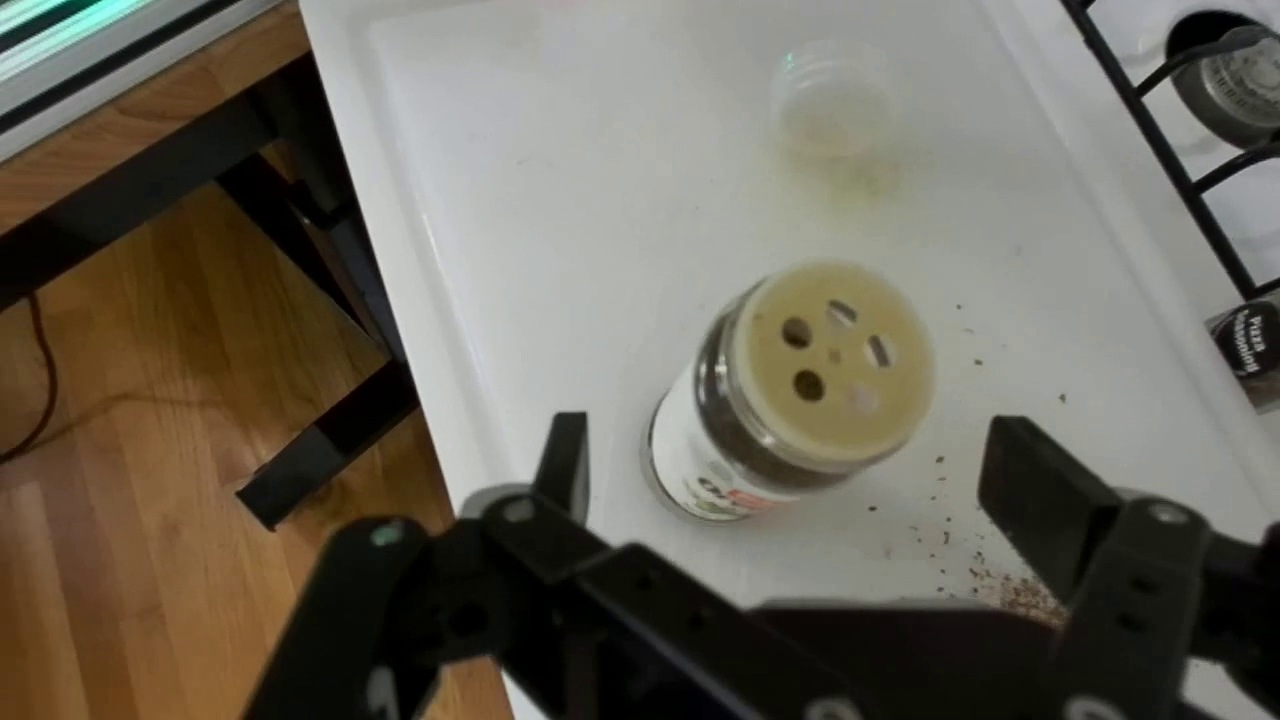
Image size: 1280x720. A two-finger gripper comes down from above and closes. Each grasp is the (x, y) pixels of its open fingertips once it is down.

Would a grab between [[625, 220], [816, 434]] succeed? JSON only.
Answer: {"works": false, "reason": "finger_hits_object"}

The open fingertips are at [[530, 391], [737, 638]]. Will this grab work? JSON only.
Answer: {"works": false, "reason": "misses"}

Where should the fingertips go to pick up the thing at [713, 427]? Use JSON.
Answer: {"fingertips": [[686, 286], [873, 519]]}

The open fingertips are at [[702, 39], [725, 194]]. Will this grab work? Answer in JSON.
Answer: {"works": false, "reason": "misses"}

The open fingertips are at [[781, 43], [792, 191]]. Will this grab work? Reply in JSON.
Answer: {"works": true}

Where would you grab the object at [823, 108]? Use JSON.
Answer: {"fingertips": [[712, 97], [919, 142]]}

